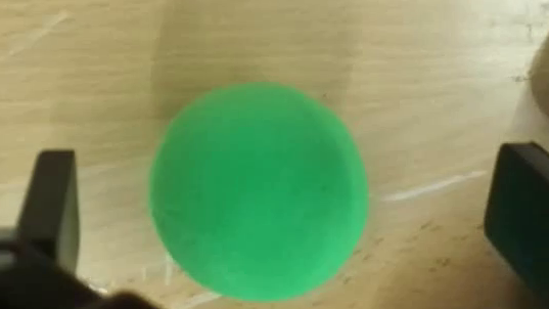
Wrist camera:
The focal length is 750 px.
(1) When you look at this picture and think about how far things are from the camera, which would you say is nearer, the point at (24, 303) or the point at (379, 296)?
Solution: the point at (24, 303)
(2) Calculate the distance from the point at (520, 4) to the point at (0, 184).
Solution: about 165 mm
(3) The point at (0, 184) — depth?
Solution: about 221 mm
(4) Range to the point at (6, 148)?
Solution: about 217 mm
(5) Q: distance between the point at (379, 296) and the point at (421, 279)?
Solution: about 15 mm
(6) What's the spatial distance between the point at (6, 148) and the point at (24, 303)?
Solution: about 132 mm
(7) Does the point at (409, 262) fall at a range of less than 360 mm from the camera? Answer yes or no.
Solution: yes
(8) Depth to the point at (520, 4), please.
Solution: about 235 mm
